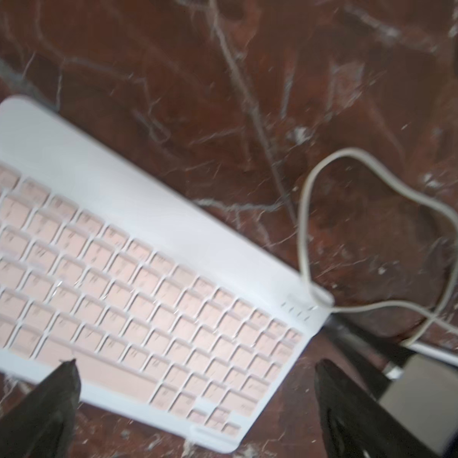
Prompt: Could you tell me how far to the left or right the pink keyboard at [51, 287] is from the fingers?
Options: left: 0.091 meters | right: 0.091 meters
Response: left: 0.091 meters

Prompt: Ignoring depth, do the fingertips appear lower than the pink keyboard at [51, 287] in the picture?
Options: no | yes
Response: yes

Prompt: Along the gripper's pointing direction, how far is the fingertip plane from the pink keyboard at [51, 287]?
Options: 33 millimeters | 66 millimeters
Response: 66 millimeters

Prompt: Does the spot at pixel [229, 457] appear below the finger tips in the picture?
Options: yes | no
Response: yes

